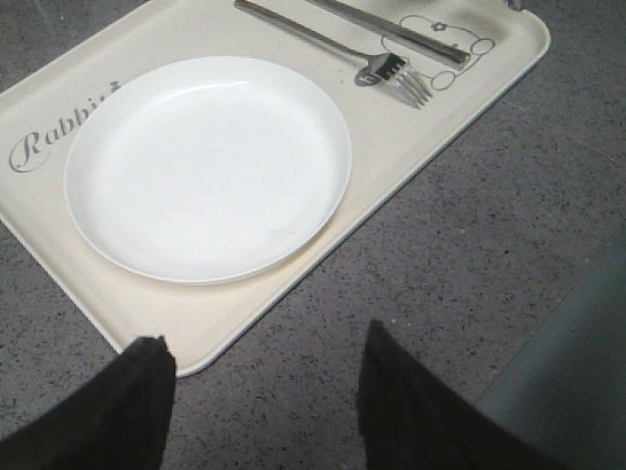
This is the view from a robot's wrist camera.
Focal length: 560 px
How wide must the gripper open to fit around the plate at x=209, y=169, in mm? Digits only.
183
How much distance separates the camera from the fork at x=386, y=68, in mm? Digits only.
411
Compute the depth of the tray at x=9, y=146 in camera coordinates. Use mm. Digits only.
407
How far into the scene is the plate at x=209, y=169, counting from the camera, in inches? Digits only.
14.8
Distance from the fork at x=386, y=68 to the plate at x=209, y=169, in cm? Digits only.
15.2
